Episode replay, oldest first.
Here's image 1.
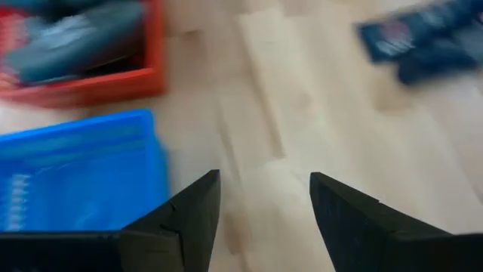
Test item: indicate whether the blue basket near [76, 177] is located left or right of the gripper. left
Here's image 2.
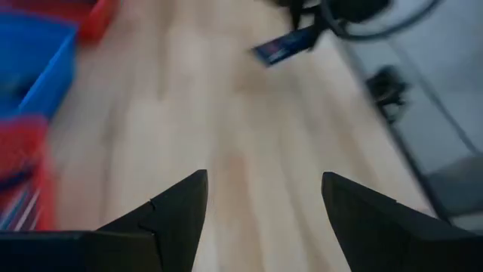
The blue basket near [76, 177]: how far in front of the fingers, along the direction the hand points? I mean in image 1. 0.086 m
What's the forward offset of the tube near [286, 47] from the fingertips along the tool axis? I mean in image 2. 0.290 m
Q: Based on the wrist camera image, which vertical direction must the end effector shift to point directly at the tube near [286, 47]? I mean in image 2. up
